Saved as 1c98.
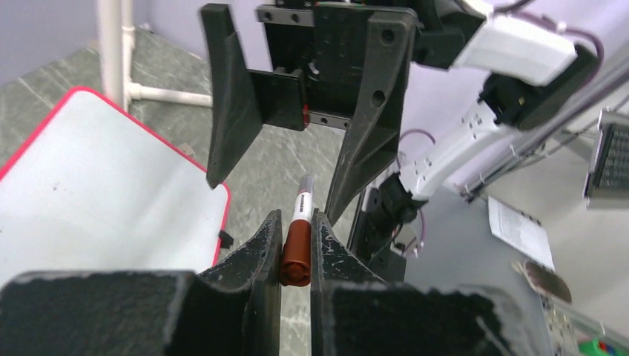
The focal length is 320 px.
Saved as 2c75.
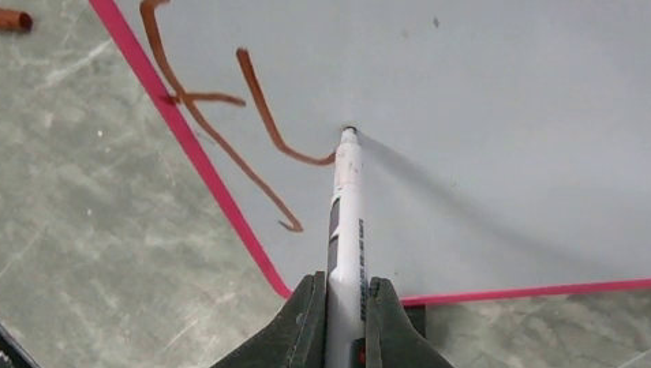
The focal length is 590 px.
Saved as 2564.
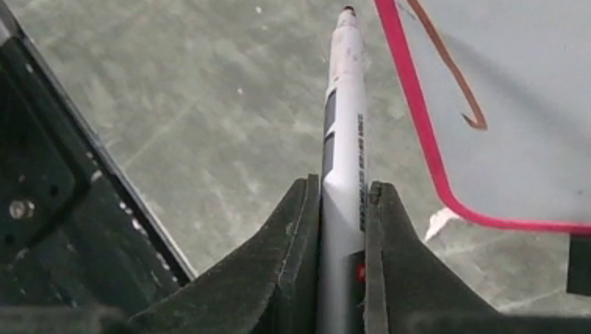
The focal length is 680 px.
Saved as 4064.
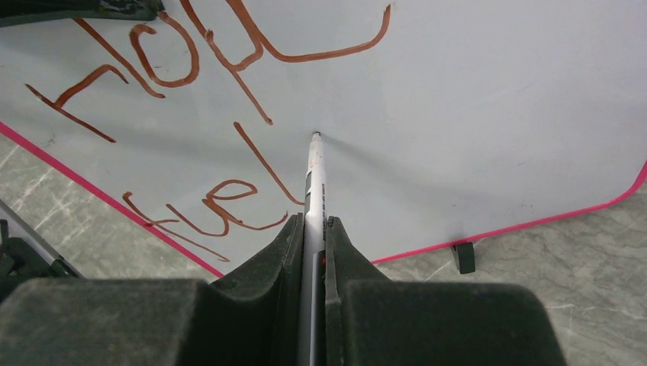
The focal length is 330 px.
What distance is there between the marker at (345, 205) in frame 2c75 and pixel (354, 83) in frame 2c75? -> About 3.5 cm.
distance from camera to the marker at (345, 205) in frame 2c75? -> 15.7 cm or so.
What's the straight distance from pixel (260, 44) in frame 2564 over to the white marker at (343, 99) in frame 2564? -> My estimate is 21.2 cm.
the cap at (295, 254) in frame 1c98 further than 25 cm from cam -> no
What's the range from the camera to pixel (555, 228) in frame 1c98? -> Estimated at 102.8 cm.
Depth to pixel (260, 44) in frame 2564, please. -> 36.1 cm, roughly.
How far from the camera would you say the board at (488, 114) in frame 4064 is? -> The depth is 18.4 cm.
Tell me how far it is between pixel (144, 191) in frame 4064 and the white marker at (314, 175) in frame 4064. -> Around 12.0 cm.
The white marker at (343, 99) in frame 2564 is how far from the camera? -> 15.6 cm, roughly.
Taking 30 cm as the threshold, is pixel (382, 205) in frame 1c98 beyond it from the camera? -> yes
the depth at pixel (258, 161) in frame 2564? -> Roughly 35.5 cm.
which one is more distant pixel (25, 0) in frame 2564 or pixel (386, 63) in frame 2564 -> Probably pixel (25, 0) in frame 2564.
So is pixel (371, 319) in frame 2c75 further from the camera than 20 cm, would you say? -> no
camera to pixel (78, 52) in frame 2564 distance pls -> Pixel (78, 52) in frame 2564 sits about 41.4 cm away.
